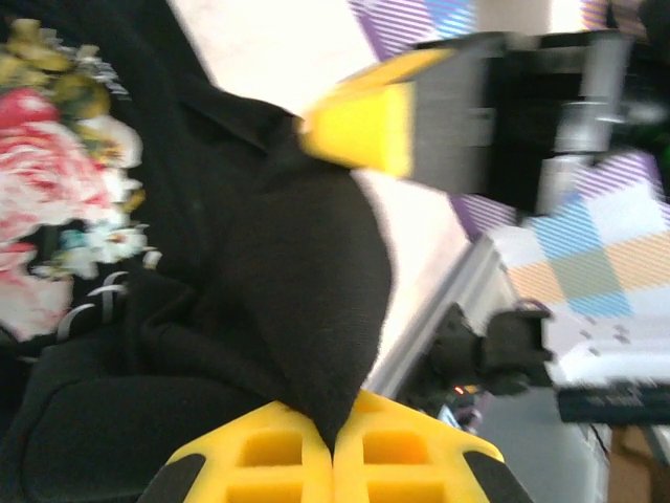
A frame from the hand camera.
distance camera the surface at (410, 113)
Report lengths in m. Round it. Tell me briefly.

The surface at (410, 113) has a depth from the camera of 0.15m.

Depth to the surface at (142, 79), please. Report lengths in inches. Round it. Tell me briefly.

The surface at (142, 79) lies at roughly 12in from the camera.

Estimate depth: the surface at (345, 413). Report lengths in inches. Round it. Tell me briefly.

The estimated depth of the surface at (345, 413) from the camera is 3in.

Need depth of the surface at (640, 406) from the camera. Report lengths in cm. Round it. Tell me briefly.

The estimated depth of the surface at (640, 406) from the camera is 68cm.

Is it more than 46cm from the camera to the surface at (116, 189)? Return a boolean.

false

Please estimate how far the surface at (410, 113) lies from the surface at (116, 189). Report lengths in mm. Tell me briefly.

Between the surface at (410, 113) and the surface at (116, 189), the distance is 224mm.

